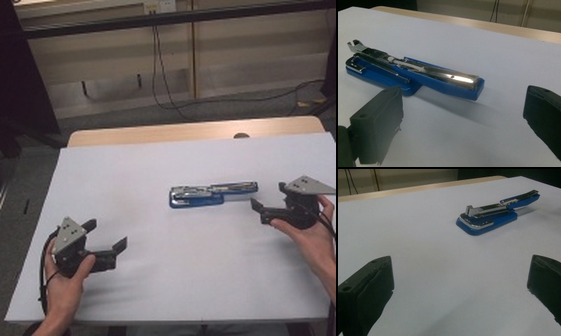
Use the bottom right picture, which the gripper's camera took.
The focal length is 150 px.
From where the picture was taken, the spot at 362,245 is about 222 millimeters away.
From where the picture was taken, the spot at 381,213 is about 299 millimeters away.
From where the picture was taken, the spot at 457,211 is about 331 millimeters away.
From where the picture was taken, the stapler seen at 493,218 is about 292 millimeters away.
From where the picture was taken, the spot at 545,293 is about 82 millimeters away.
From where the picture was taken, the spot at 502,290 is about 184 millimeters away.
